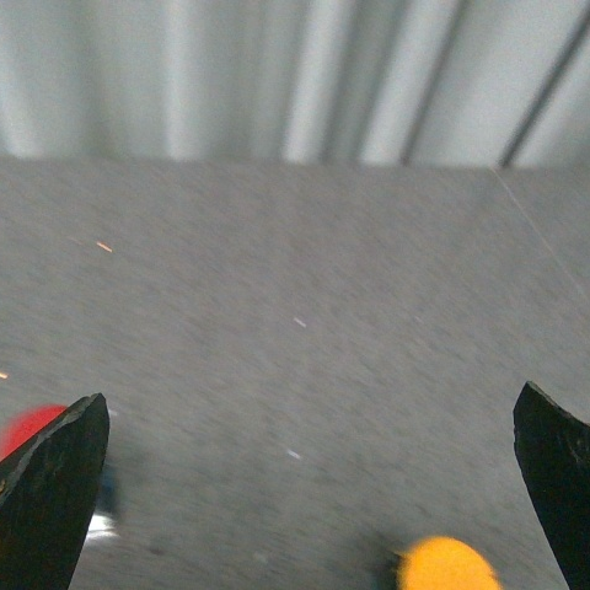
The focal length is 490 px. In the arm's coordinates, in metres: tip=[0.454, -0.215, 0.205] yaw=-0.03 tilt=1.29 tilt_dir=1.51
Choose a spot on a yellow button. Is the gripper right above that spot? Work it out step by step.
Yellow button: pixel (443, 566)
Where the gripper would land: below the image
Offset right in the image ≈ 0.082 m
Offset up in the image ≈ 0.002 m
Image right, in the arm's axes = (cos(yaw), sin(yaw)) = (cos(-0.03), sin(-0.03)) = (1.000, -0.030)
Image up, in the arm's axes = (-sin(yaw), cos(yaw)) = (0.030, 1.000)
Move = offset right × image right + offset up × image up = 0.082 × (1.000, -0.030) + 0.002 × (0.030, 1.000) = (0.082, 0.000) m
Goal = tip + move = (0.454, -0.215) + (0.082, 0.000) = (0.536, -0.215) m
Length of the move = √(0.082² + 0.000²) = 0.082 m
Lined up (within 0.02 m)? 0.082 ≥ 0.02, so no
